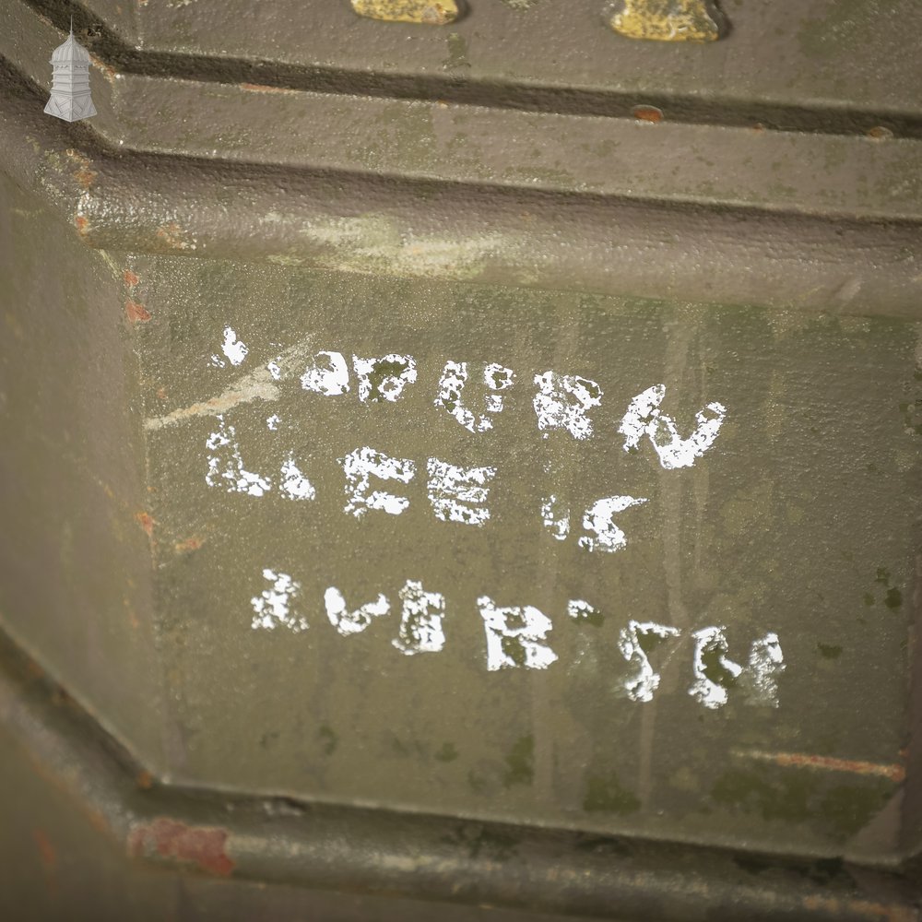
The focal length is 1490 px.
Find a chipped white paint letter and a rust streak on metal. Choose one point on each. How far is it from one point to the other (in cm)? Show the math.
Chipped white paint letter: pixel (667, 429), depth ≈ 68.4 cm
Rust streak on metal: pixel (827, 764), depth ≈ 74.7 cm
Difference across the image ≈ 18.9 cm
Depth difference = 74.7 - 68.4 = 6.3 cm
Straight-line distance = √(difference across the image² + depth difference²) = √(18.9² + 6.3²) = 19.9 cm
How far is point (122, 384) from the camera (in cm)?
70.3
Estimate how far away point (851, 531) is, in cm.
69.4
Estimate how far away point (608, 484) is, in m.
0.698
